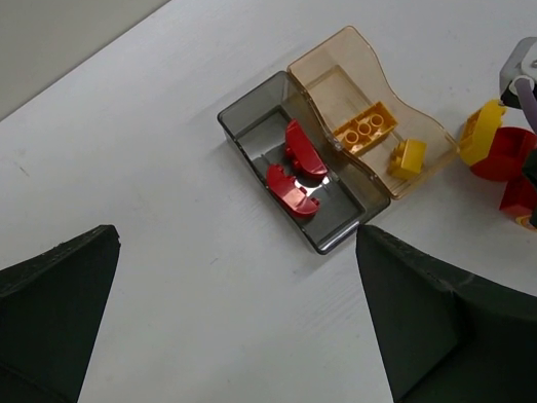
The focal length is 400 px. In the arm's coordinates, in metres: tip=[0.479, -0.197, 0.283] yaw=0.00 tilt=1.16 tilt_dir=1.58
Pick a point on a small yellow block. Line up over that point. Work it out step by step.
Small yellow block: pixel (407, 157)
Spot straight below the gripper: (254, 276)
Error right in the image ≈ 0.150 m
Error up in the image ≈ 0.108 m
Image right, in the arm's axes = (cos(yaw), sin(yaw)) = (cos(0.00), sin(0.00)) = (1.000, 0.000)
Image up, in the arm's axes = (-sin(yaw), cos(yaw)) = (0.000, 1.000)
Move = error right * image right + error up * image up = 0.150 * (1.000, 0.000) + 0.108 * (0.000, 1.000) = (0.150, 0.108) m
New position = tip + move = (0.479, -0.197) + (0.150, 0.108) = (0.629, -0.089) m
Length of the move = sqrt(0.150^2 + 0.108^2) = 0.185 m
Lined up before moving (within 0.02 m)? 0.185 >= 0.02, so no
